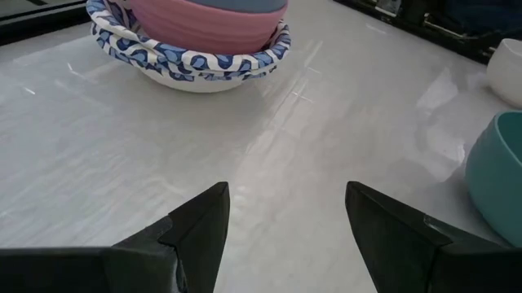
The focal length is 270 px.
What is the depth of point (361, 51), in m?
0.453
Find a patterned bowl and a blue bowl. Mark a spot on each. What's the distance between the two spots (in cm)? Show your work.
Patterned bowl: at (194, 72), depth ~ 18.4 cm
Blue bowl: at (493, 167), depth ~ 21.5 cm
Difference across the image ~ 24.7 cm
Depth difference = 21.5 - 18.4 = 3.1 cm
Distance = sqrt(difference across the image**2 + depth difference**2) = sqrt(24.7**2 + 3.1**2) = 24.9 cm
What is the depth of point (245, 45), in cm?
20.7
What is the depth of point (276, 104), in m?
0.290
